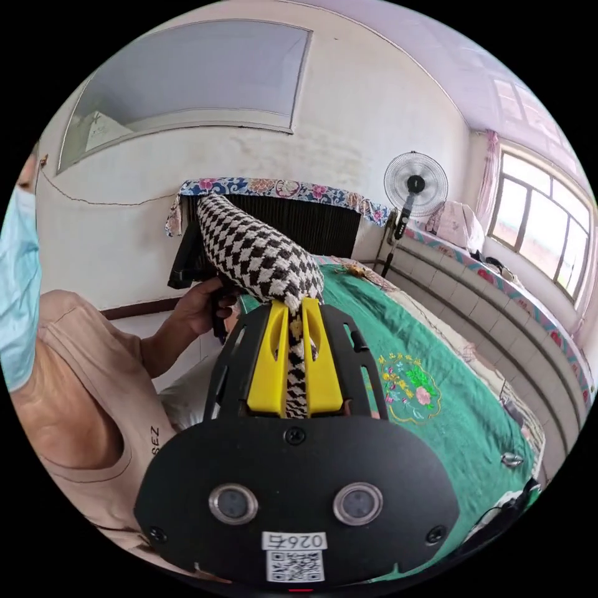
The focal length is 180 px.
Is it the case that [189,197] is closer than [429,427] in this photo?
No

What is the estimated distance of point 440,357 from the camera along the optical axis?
569 millimetres

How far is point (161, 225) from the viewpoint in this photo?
3.130ft

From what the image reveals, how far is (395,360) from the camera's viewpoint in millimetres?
543

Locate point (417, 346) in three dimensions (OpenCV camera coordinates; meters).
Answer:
(0.473, 0.175, 0.611)

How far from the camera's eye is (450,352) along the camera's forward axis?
1.934 feet

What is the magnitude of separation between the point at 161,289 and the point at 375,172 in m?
2.189

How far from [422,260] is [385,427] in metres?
1.774

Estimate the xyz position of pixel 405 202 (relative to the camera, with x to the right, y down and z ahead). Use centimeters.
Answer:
(80.0, -77.7, 107.5)

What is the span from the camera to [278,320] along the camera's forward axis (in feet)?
0.341

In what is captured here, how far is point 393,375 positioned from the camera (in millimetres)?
493

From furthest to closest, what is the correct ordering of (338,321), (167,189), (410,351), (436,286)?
(436,286), (167,189), (410,351), (338,321)

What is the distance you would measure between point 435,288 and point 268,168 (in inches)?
66.16

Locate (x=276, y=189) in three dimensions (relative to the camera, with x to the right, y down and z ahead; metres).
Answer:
(-0.171, -0.771, 1.040)

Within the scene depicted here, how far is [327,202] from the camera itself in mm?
1196

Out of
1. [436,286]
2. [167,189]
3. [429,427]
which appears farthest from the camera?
[436,286]

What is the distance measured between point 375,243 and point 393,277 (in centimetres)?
41.0

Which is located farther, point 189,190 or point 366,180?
point 366,180

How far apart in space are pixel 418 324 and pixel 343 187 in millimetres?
1263

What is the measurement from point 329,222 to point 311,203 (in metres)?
0.218

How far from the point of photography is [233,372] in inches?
2.81

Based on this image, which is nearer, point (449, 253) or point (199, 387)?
point (199, 387)

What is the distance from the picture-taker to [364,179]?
51.94 inches
